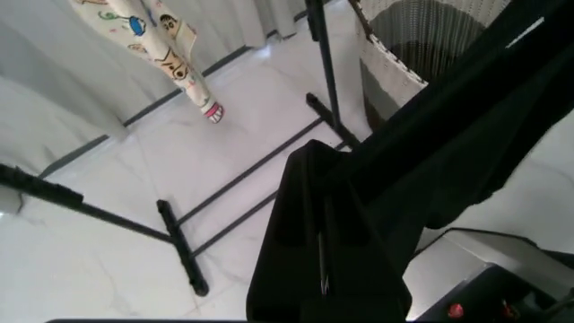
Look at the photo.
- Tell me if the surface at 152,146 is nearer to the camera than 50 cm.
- no
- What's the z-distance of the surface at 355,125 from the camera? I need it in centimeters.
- ~107.2 cm
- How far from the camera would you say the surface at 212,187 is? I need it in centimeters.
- ~110.5 cm
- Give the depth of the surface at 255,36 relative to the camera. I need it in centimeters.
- ~128.3 cm
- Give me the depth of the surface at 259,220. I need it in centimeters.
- ~100.5 cm
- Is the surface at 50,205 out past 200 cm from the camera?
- no
